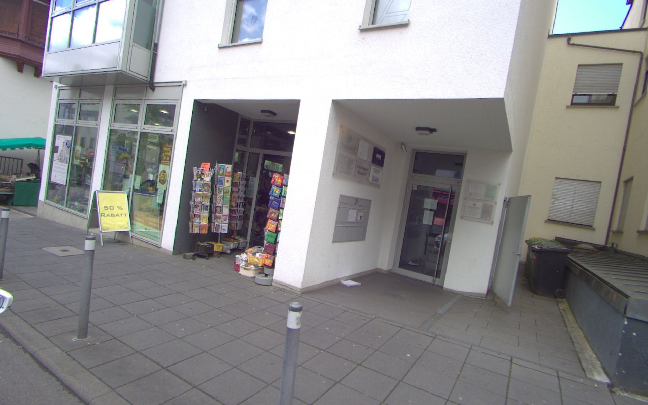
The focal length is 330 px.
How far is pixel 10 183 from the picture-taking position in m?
12.2

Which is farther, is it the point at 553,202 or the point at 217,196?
the point at 553,202

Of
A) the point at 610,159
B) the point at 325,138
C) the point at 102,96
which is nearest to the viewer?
the point at 325,138

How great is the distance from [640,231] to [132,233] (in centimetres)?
1203

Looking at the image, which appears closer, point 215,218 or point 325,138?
point 325,138

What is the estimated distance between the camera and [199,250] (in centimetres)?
681

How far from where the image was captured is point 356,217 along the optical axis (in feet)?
20.6

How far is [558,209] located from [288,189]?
36.1 ft

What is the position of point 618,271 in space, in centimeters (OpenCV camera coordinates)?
(506, 99, 575)

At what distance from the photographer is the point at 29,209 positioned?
12.2 m

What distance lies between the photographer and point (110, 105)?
8.37 m

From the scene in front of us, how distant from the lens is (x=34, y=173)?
13129 mm

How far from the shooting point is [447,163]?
929cm

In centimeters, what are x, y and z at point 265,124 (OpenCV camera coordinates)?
(-152, -212, 843)

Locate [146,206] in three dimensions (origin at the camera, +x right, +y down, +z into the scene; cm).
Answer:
(-434, -13, 807)

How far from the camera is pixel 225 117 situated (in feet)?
24.2

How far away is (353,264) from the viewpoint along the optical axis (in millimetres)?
6532

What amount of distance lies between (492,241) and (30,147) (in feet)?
51.2

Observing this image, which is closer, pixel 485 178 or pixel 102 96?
pixel 485 178

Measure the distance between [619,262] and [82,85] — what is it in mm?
14293

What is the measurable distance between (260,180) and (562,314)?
21.4 ft

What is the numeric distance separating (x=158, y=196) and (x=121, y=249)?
129cm

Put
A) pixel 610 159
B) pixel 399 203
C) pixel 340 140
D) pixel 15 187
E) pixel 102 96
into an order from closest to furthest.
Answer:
pixel 340 140
pixel 399 203
pixel 102 96
pixel 610 159
pixel 15 187
